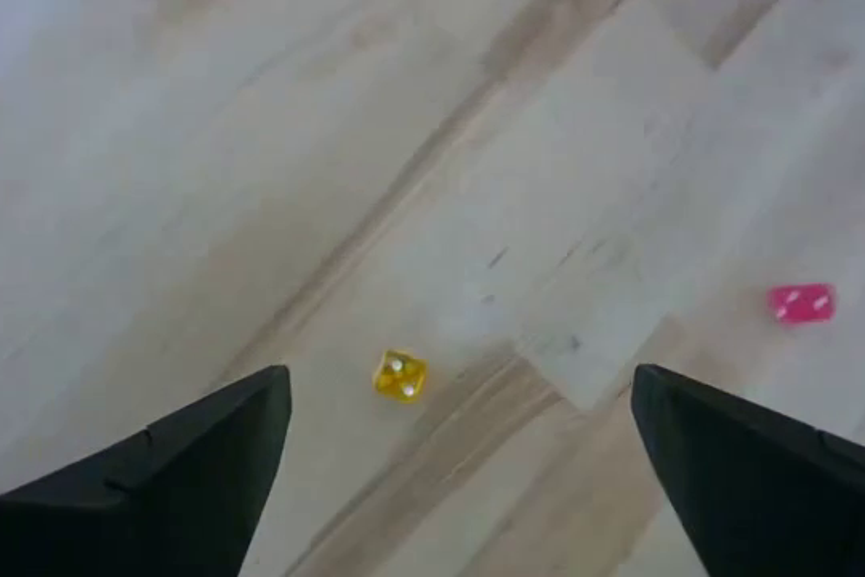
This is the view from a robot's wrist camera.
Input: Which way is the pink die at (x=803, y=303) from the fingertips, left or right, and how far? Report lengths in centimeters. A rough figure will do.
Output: 13 cm to the right
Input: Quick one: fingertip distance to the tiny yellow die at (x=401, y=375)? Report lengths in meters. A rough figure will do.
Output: ~0.06 m
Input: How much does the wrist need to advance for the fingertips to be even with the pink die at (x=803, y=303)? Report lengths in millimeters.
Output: ~73 mm
